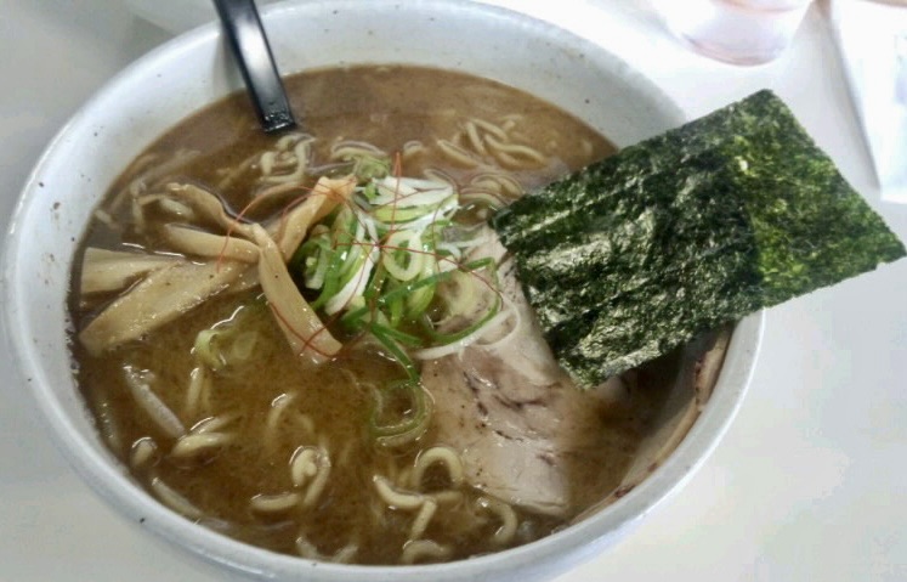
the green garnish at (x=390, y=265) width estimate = 2.3 in
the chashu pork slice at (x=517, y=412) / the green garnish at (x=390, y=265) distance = 2.2 in
